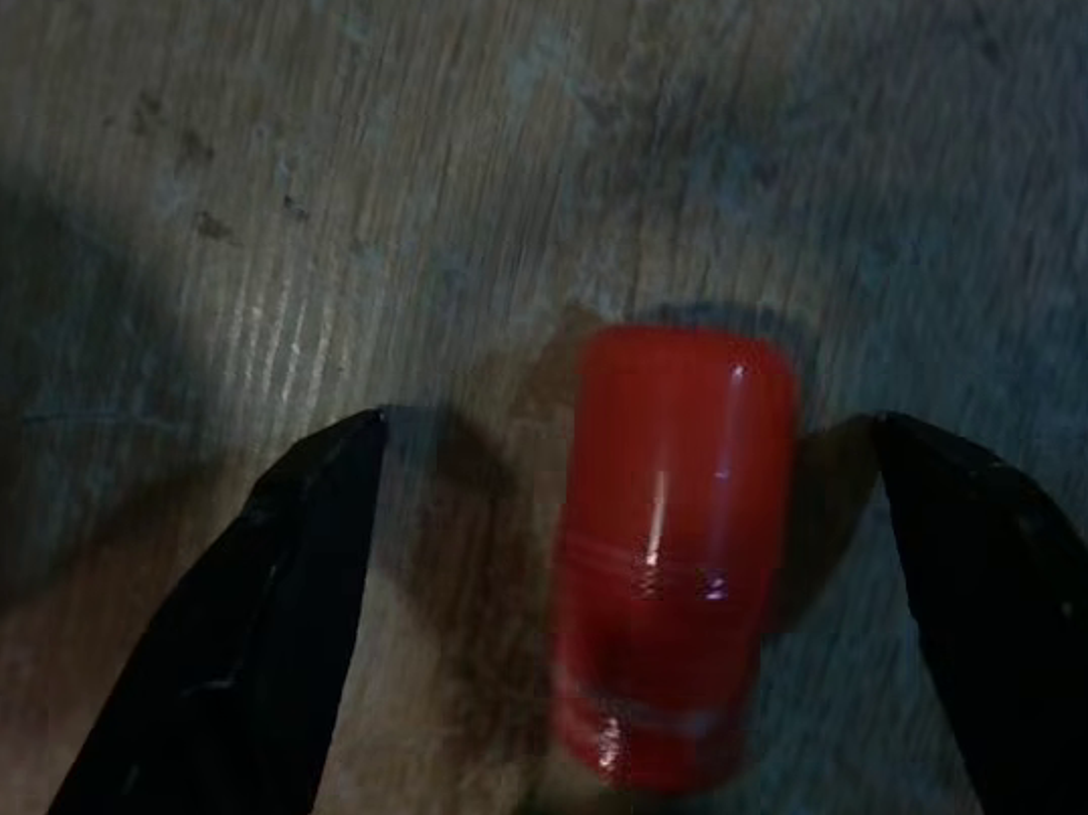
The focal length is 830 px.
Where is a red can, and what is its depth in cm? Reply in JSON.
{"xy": [672, 528], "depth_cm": 9.0}
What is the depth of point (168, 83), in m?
0.120
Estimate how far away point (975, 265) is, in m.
0.110
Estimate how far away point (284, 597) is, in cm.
7.4
